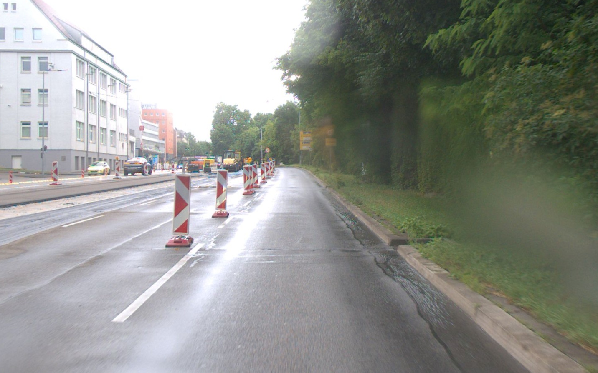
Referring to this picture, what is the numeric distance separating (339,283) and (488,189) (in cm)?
993

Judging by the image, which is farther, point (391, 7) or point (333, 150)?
point (333, 150)

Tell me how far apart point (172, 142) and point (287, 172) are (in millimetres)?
43470

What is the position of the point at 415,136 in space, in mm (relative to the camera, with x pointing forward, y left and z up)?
(30304, -5266, 2154)

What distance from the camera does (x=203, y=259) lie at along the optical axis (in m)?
10.7

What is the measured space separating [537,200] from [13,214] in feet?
49.4

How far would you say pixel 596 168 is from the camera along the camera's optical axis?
8.72 meters

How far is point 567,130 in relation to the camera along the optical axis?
9091 millimetres

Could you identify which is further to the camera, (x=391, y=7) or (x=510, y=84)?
(x=391, y=7)

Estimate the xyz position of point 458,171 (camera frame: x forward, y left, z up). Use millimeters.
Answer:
(21528, -5129, 450)

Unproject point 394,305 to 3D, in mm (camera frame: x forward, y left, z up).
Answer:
(7383, -1035, -1236)

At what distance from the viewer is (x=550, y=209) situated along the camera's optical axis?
956cm

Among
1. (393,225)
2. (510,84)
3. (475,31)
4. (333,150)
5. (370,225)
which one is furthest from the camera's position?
(333,150)

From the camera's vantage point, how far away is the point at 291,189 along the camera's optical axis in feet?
114

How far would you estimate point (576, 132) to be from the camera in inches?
348

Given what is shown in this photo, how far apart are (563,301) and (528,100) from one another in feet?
12.9

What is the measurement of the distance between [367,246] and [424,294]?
14.9 feet

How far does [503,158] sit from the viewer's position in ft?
34.0

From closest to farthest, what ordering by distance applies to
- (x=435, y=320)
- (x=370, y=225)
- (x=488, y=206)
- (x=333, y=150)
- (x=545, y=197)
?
1. (x=435, y=320)
2. (x=545, y=197)
3. (x=370, y=225)
4. (x=488, y=206)
5. (x=333, y=150)

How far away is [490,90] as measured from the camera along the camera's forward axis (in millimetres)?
12335

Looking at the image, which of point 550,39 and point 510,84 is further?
point 550,39

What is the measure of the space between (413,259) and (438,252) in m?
0.64

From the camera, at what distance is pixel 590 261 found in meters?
9.48
